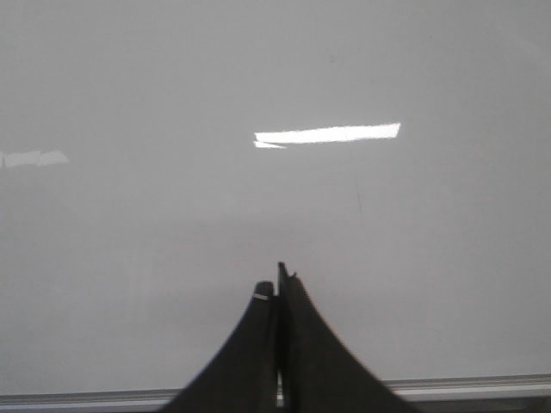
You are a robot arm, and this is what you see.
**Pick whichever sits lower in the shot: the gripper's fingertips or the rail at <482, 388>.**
The rail at <482, 388>.

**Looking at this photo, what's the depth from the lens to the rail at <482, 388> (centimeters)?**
37.4 centimetres.

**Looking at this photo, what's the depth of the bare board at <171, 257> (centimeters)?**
36.4 centimetres.

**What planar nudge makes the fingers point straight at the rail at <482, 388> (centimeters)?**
Right 17.9 centimetres, then down 21.8 centimetres.

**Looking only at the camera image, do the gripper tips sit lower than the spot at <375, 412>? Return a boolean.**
False.

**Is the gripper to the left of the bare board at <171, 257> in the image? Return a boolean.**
False

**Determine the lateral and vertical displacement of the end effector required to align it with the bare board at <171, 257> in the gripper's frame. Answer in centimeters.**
Left 9.1 centimetres, then down 10.6 centimetres.

